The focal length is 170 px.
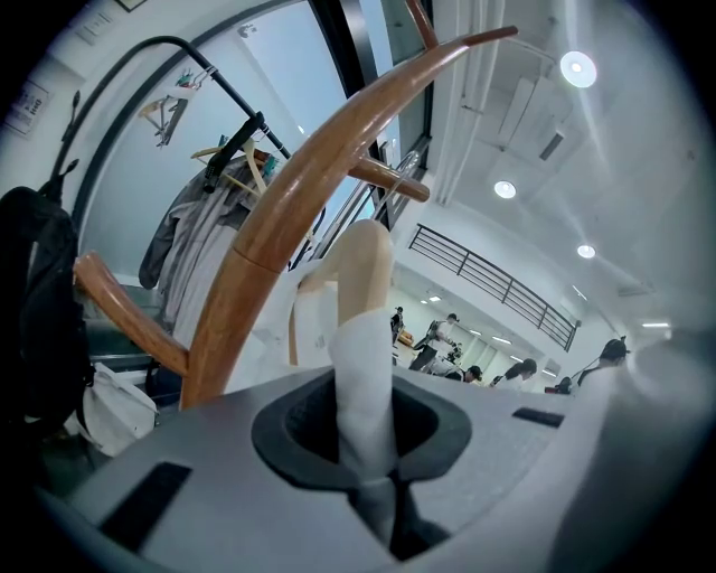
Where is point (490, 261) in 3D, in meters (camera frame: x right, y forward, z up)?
(3.714, 3.901, 0.610)

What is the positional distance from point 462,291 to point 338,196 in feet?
13.24

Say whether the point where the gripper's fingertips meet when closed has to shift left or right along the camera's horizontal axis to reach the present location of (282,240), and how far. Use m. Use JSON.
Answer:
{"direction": "left", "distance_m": 0.045}

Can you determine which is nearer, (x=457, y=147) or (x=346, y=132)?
(x=346, y=132)

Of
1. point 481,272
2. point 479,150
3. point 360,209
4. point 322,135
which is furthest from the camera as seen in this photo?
point 481,272

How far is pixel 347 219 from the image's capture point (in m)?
1.81

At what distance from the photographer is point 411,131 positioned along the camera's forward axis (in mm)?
2073

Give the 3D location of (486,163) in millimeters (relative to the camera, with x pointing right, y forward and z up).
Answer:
(2863, 2680, 2628)

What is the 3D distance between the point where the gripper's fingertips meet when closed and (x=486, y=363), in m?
7.80

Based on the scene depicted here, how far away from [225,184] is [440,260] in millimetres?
4735

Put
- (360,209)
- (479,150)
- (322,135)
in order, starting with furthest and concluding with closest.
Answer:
(479,150)
(360,209)
(322,135)

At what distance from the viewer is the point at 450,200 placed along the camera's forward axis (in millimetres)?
4378

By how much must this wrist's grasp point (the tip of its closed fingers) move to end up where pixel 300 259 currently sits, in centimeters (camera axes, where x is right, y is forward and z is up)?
(-32.7, 83.1, 19.4)

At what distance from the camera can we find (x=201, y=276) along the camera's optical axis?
479mm

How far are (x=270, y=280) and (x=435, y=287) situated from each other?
4976 mm

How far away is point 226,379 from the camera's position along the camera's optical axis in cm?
10.1

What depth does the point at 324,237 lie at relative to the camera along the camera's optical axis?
167.1cm

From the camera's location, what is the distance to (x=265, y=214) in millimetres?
75

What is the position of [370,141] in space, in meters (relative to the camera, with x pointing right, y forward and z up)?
(0.010, 0.092, 0.094)

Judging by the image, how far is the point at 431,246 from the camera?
439.7 centimetres

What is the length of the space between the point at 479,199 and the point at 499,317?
10.562 feet

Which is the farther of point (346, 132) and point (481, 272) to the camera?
point (481, 272)

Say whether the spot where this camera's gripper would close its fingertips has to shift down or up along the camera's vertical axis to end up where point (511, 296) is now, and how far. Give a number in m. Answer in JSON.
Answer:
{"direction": "down", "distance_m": 0.291}

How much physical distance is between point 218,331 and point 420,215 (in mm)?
4851

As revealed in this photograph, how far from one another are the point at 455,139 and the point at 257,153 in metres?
3.97

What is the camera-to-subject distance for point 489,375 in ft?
16.71
